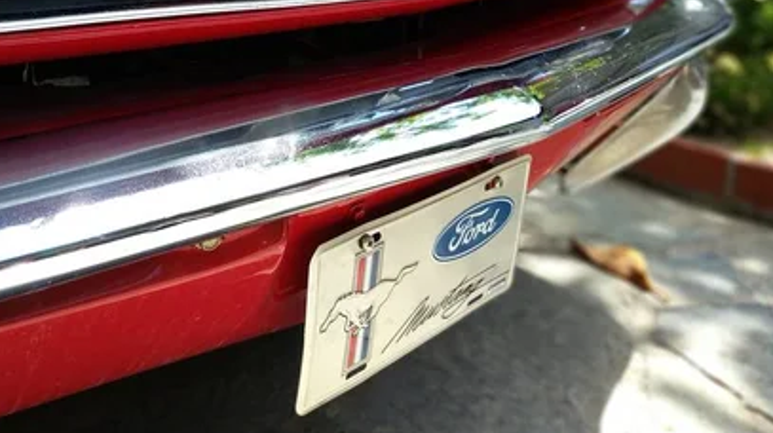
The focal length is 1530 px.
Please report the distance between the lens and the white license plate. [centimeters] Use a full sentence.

Judging by eye, the white license plate is 104.3 cm from the camera.

